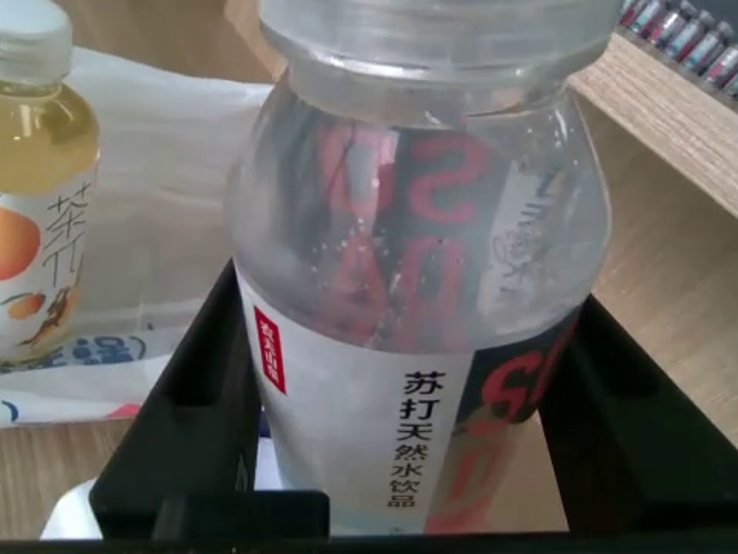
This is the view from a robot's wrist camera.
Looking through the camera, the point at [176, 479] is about 0.07 m away.
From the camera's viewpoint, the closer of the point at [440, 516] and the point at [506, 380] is the point at [506, 380].
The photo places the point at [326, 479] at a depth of 0.10 m.
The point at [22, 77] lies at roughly 0.18 m from the camera.
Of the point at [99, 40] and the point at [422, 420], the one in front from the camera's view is the point at [422, 420].
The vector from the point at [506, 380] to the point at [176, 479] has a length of 0.05 m.
